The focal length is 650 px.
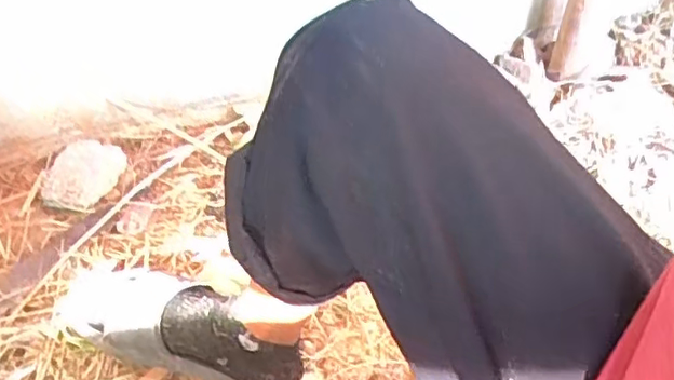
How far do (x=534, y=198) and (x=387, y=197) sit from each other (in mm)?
79

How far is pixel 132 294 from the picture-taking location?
71.2 cm

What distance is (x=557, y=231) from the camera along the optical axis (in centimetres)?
34.9

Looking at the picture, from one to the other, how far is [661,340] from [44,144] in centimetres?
82.2

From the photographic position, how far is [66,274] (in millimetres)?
773

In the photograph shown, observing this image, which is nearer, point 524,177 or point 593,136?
point 524,177

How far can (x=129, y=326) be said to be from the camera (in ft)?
2.232

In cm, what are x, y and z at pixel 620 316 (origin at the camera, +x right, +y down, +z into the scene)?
(14.7, 6.6, 34.0)

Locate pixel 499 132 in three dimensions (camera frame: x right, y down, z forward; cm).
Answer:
(8.5, -3.0, 34.2)

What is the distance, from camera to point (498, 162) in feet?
1.129

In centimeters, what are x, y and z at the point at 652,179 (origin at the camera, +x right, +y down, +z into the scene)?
(45.7, -1.5, 94.8)

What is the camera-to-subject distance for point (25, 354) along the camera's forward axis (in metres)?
0.719

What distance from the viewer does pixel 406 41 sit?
0.325 meters

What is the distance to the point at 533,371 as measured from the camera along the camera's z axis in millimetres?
345

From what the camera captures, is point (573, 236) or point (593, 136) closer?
point (573, 236)

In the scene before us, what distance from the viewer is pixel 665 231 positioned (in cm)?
89.5

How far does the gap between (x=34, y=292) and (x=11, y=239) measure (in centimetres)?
8.6

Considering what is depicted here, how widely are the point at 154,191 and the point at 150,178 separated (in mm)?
22

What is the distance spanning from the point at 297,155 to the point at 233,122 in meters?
0.606

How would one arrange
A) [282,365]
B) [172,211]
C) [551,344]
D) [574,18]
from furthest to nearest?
[574,18] > [172,211] > [282,365] > [551,344]

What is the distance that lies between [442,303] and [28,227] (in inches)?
25.45

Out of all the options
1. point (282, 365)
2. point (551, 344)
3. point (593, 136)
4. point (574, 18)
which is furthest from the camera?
point (574, 18)

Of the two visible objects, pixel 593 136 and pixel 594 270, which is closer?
pixel 594 270
